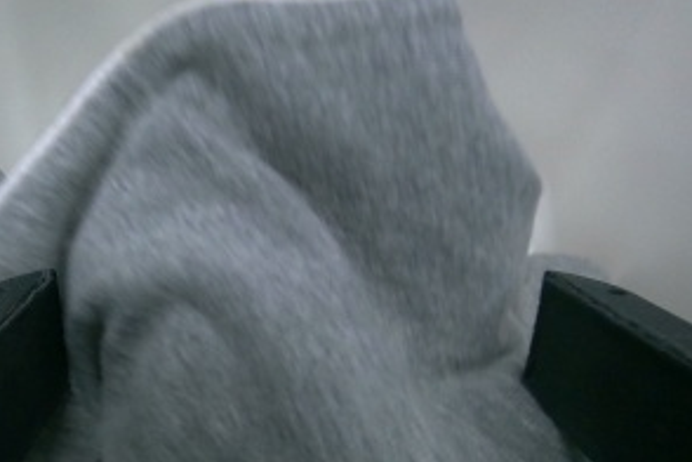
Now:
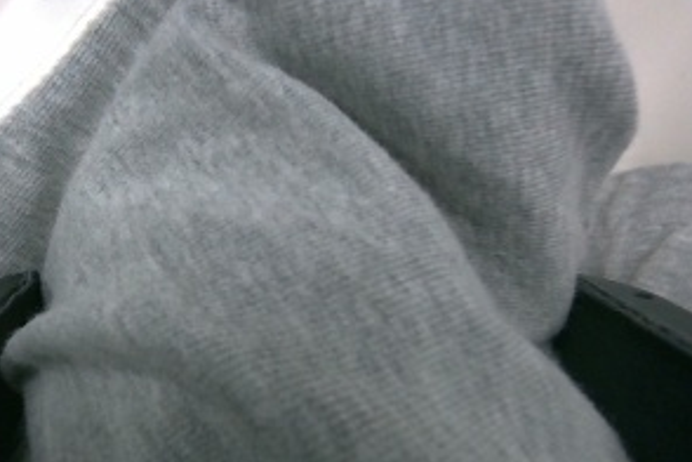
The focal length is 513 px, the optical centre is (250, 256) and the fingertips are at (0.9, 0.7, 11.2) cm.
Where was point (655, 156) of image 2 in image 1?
[570, 247]
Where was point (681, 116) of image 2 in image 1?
[589, 220]
